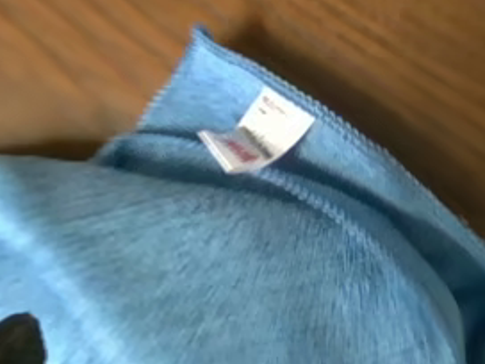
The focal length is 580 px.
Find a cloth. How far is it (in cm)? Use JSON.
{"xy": [279, 309], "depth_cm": 19.0}
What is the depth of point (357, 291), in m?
0.189
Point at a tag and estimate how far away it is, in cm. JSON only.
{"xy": [246, 148], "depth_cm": 20.6}
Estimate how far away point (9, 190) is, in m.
0.205
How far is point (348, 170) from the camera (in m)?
0.202
